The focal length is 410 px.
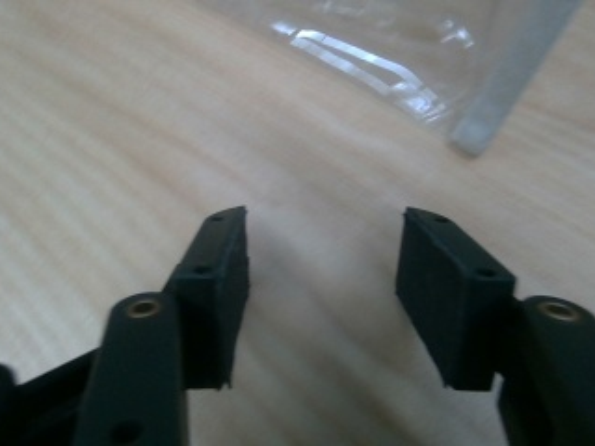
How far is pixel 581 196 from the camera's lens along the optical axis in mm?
127

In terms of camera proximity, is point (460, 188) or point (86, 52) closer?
point (460, 188)

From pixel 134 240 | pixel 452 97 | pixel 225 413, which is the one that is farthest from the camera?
pixel 452 97

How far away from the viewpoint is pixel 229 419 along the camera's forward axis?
0.097 meters

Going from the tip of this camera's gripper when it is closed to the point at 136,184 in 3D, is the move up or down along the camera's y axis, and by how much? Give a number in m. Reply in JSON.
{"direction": "up", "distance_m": 0.018}

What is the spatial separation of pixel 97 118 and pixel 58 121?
0.013 metres

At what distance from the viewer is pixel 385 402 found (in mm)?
99

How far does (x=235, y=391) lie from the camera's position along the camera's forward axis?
99 millimetres

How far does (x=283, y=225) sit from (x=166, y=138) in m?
0.051

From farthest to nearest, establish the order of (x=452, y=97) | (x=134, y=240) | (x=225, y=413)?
(x=452, y=97) > (x=134, y=240) > (x=225, y=413)

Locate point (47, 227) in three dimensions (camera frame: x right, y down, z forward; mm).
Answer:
(-75, 1, 118)

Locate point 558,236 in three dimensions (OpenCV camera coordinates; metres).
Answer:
(0.077, 0.004, 0.121)

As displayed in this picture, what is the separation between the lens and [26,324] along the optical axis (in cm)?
10.5

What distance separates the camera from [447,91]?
0.478 feet

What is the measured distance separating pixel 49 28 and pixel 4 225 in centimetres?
8.9

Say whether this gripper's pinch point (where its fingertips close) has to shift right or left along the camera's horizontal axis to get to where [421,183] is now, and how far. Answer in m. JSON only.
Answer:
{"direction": "right", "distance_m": 0.034}

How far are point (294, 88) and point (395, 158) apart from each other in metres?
0.045

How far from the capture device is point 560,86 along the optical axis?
148 millimetres

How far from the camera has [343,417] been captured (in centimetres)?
9.7

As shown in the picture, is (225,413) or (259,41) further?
(259,41)

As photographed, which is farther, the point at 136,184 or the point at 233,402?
the point at 136,184

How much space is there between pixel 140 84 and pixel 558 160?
0.477ft

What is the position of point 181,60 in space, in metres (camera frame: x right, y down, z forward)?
(-0.044, -0.062, 0.151)

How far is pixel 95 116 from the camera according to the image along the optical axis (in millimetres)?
138

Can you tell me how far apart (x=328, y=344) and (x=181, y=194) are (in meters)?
0.063

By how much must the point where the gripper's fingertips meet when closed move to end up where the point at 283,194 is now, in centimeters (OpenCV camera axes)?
(-0.9, -1.5, 1.2)

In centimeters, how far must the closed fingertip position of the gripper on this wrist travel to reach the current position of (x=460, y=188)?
5.1
